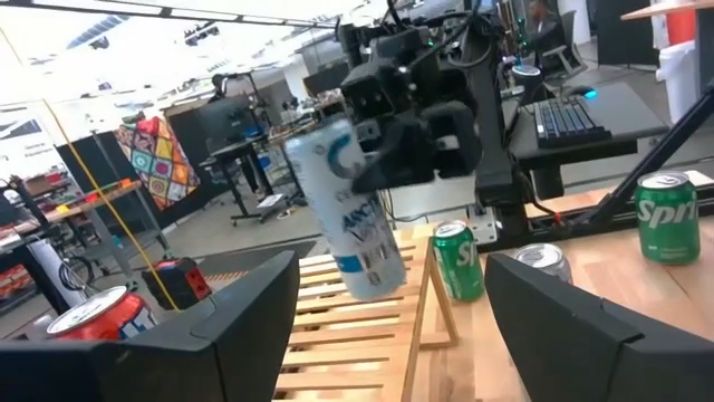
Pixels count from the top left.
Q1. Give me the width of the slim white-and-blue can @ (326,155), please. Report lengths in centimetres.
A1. 5.2 cm

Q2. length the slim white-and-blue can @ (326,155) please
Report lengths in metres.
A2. 0.153 m

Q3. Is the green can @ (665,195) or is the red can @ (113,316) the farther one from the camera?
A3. The green can

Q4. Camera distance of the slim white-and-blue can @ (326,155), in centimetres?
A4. 27.6 cm

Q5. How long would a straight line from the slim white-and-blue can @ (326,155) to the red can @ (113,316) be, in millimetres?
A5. 196 mm

